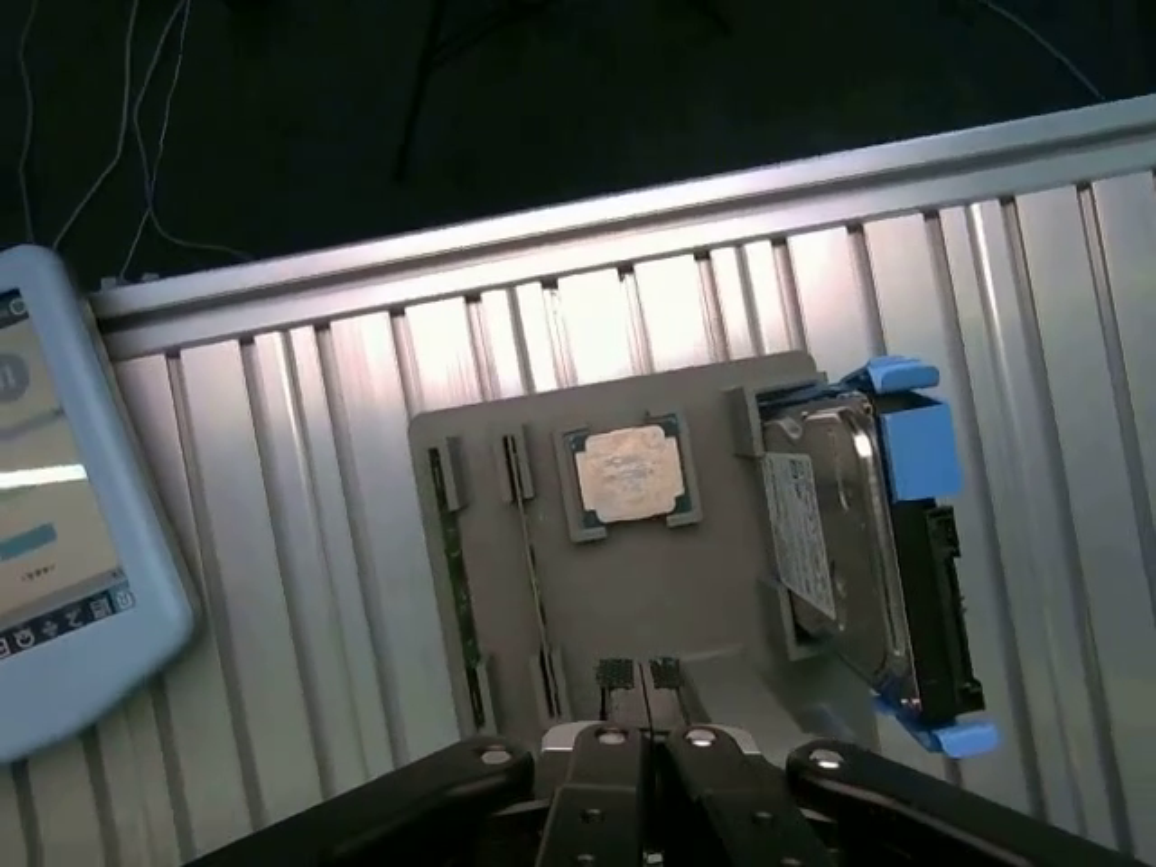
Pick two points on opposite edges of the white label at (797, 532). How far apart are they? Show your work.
Actual span ≈ 6.2 cm
Edge pixels: (784, 453), (809, 603)
Span in pixels = √((809 − 784)² + (603 − 453)²) = 152 px
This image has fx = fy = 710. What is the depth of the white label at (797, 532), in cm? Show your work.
Distance from the camera = focal length × actual span / span in pixels = 710 × 6.2 / 152 = 29.0 cm
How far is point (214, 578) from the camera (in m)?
0.364
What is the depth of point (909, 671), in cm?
21.0
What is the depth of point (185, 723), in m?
0.364
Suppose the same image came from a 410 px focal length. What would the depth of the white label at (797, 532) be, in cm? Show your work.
Distance from the camera = focal length × actual span / span in pixels = 410 × 6.2 / 152 = 16.7 cm
